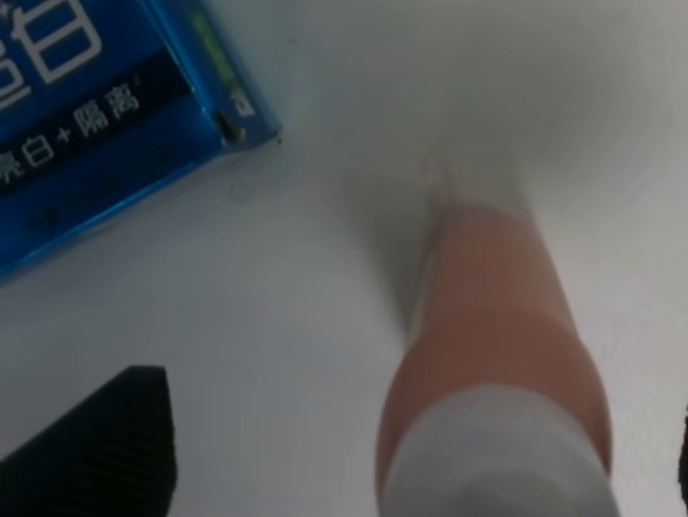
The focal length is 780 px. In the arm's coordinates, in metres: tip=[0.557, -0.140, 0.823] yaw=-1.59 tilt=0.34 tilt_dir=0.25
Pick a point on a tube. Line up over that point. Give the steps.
Tube: pixel (496, 344)
Going straight down, the gripper lands at: (431, 424)
Offset right in the picture ≈ 0.009 m
Offset up in the picture ≈ 0.015 m
Picture right, in the arm's axes = (cos(yaw), sin(yaw)) = (cos(-1.59), sin(-1.59)) = (-0.019, -1.000)
Picture up, in the arm's axes = (-sin(yaw), cos(yaw)) = (1.000, -0.019)
Move = offset right * picture right + offset up * picture up = 0.009 * (-0.019, -1.000) + 0.015 * (1.000, -0.019) = (0.015, -0.009) m
New position = tip + move = (0.557, -0.140) + (0.015, -0.009) = (0.572, -0.149) m
Length of the move = sqrt(0.015^2 + (-0.009)^2) = 0.017 m
Lined up before the move (within 0.02 m)? 0.017 < 0.02, so yes
